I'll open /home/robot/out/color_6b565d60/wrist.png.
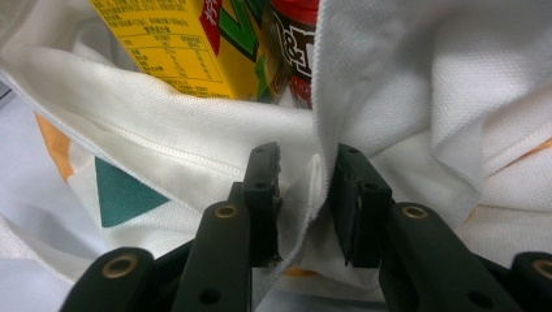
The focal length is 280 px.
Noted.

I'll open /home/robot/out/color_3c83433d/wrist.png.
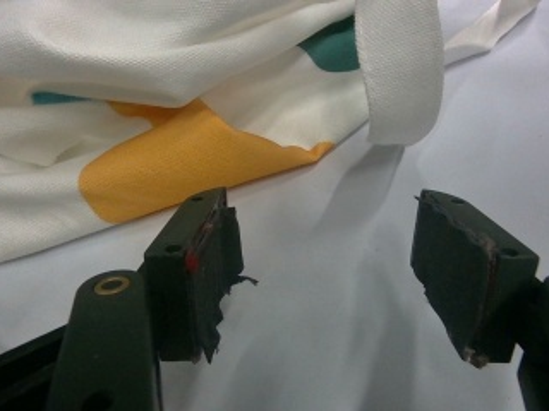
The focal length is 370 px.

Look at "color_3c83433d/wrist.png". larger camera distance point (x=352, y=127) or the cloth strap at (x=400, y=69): Point (x=352, y=127)
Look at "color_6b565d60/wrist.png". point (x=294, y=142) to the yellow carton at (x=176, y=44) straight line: 56 millimeters
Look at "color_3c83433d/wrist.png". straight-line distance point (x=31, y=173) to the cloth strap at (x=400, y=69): 130 millimeters
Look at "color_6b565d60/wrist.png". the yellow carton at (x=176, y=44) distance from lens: 104 millimeters
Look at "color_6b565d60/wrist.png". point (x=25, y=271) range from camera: 125 millimeters
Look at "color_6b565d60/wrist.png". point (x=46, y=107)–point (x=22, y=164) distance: 97 millimeters
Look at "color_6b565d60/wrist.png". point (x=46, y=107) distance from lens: 102 millimeters
